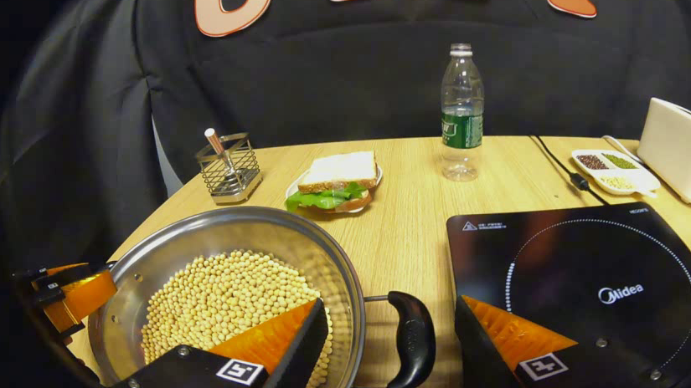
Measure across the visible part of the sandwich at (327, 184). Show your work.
Actual size: about 11.1 cm
Edges: (297, 188), (376, 179)
Apparent size = sqrt((376 - 297)^2 + (188 - 179)^2) = 80 px
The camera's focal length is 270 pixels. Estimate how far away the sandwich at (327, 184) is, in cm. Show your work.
Distance from the camera = focal length * actual size / apparent size = 270 * 11.1 / 80 = 37.5 cm
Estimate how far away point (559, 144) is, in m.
0.491
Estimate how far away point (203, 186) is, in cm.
46.4
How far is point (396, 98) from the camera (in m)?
0.578
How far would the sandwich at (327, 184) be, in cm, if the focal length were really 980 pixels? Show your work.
Distance from the camera = focal length * actual size / apparent size = 980 * 11.1 / 80 = 136.0 cm
